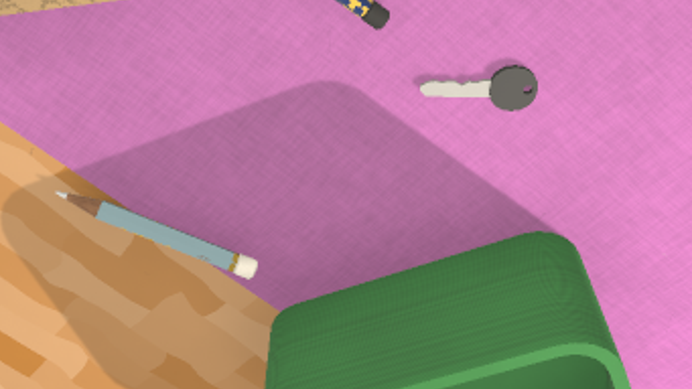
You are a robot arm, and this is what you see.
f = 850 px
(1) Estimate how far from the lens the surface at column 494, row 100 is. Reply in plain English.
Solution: Close to 14 inches.
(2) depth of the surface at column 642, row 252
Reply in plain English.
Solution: It's roughly 16 inches from the lens.
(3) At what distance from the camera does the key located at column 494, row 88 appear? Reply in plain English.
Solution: It's roughly 14 inches from the lens.
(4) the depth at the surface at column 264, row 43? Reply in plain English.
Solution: Approximately 14 inches.
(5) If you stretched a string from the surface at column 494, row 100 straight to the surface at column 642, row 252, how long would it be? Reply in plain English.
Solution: approx 4 inches
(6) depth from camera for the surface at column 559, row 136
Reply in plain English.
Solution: I'd say 15 inches.
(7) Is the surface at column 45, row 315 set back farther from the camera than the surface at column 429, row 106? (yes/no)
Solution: yes
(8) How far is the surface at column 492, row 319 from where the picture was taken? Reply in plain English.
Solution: Somewhere near 14 inches.
